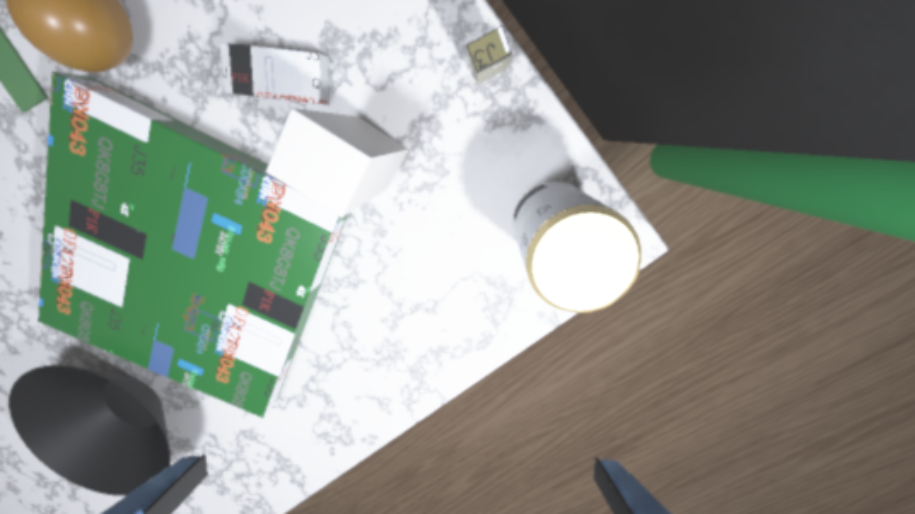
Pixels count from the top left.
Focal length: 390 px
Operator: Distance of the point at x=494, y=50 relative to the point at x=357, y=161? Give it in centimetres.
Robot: Approx. 10.9 cm.
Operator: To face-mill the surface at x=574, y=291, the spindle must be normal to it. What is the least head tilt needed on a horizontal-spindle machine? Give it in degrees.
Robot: Approx. 90 deg.
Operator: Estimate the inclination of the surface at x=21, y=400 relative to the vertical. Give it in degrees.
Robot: Approx. 43 deg.
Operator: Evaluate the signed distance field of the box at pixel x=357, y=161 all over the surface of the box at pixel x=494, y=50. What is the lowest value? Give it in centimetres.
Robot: Approx. 7.3 cm.
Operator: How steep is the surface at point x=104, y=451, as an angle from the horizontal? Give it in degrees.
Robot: Approx. 47 deg.
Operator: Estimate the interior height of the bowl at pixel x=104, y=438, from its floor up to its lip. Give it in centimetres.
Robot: Approx. 5.3 cm.
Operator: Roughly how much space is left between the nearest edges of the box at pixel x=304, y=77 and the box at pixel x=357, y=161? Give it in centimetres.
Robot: Approx. 2.4 cm.
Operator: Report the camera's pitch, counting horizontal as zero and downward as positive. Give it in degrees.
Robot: Approx. 73 deg.
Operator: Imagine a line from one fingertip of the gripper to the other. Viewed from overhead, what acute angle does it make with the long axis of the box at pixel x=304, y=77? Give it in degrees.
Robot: Approx. 6 deg.
